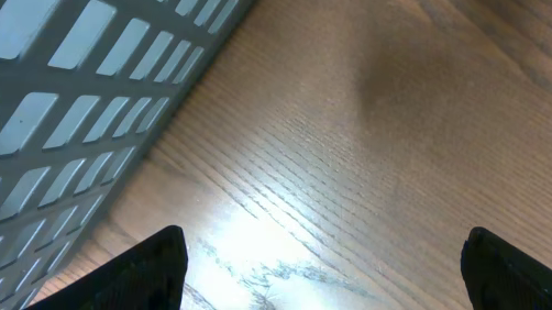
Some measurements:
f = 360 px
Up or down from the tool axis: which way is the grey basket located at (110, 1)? up
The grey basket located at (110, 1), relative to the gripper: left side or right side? left
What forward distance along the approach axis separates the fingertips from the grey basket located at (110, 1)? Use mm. approximately 54 mm
